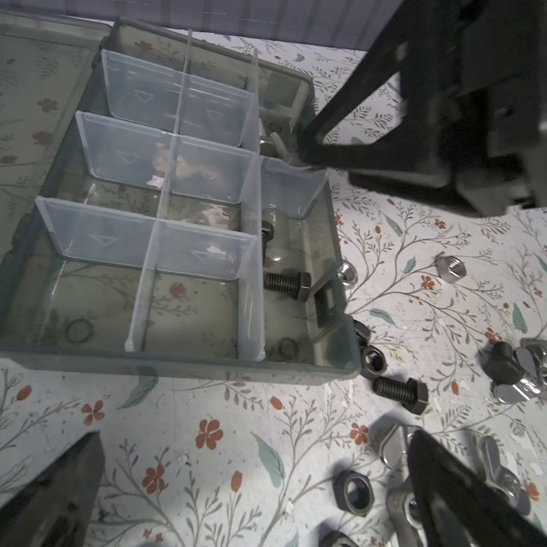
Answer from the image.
How wide does the black nut @ [353, 492] measure?

1.0 inches

I'd like the distance from the camera to the black nut @ [353, 492].

7.6 inches

